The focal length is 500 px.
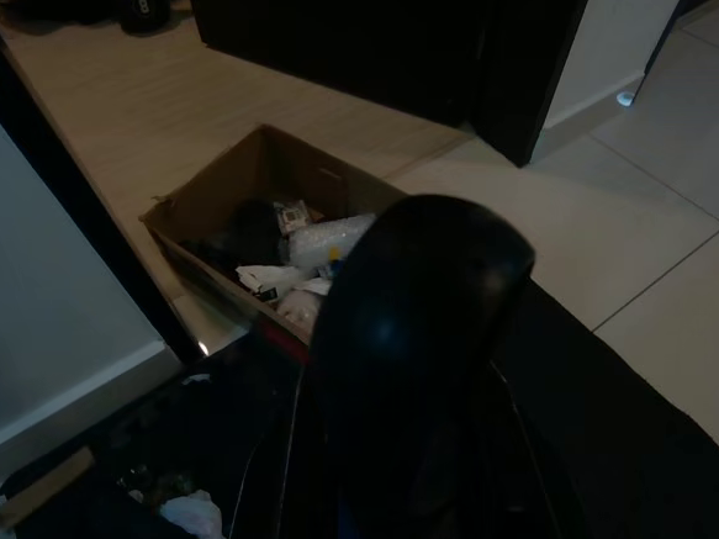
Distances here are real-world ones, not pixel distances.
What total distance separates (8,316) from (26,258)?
88mm

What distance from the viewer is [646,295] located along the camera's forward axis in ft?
2.90

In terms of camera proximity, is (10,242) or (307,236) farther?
(307,236)

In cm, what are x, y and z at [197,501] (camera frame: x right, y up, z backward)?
(-21.6, -31.0, -65.7)

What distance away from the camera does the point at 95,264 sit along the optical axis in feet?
1.91

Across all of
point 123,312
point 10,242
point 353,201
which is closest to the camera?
point 10,242

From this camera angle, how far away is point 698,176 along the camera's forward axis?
1.04 m

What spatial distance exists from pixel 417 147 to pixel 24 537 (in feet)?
3.20

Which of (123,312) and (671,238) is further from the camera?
(671,238)

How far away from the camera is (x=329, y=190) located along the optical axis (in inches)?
35.57

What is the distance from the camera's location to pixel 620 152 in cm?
108.3

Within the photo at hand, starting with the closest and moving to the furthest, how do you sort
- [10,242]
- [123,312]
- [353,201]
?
[10,242]
[123,312]
[353,201]

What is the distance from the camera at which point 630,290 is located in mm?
891

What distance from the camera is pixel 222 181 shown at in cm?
88.5

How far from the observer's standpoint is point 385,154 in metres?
1.10

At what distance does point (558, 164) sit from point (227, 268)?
0.72 meters

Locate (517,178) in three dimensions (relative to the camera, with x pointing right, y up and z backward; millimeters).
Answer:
(327, 189, -1047)

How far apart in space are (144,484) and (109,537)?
0.07 m

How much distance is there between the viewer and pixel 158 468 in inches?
28.39

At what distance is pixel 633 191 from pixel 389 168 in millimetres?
496

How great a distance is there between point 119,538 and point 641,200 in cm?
107.1

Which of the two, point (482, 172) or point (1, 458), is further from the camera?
point (482, 172)

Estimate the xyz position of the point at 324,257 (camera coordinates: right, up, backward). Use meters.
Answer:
(-0.057, 0.019, -0.802)
